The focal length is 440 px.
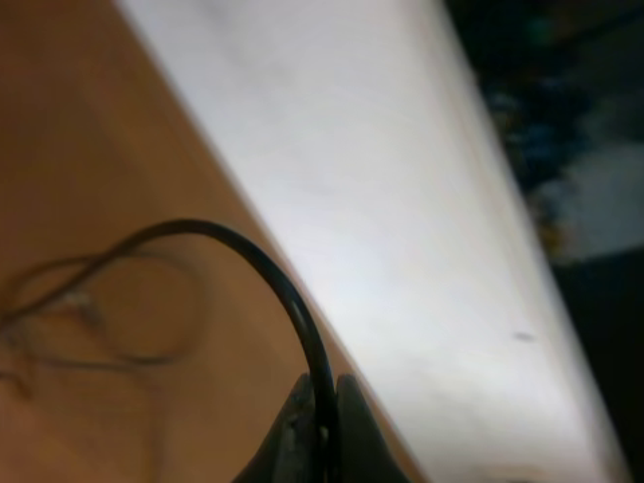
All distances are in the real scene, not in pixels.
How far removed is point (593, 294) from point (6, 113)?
1.067 metres

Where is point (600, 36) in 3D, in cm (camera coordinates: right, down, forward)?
(60.7, -44.6, 92.2)

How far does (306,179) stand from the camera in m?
0.681

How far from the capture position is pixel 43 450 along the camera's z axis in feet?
1.361

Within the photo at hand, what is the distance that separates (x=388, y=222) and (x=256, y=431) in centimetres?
36.4

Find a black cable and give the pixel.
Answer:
[274,274]

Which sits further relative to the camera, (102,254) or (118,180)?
(118,180)

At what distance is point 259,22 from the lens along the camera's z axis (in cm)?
57.8

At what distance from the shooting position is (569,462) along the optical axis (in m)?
0.800

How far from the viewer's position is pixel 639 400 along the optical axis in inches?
29.62

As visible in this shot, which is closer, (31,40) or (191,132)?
(31,40)

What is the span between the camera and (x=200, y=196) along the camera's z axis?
0.662 meters

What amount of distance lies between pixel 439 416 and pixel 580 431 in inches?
9.79

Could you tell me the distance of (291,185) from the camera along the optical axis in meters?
0.696

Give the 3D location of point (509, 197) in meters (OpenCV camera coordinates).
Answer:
(0.259, -0.060, 0.594)

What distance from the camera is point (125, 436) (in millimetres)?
478

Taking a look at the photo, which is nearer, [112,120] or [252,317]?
[112,120]

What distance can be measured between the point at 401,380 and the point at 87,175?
64.1 centimetres
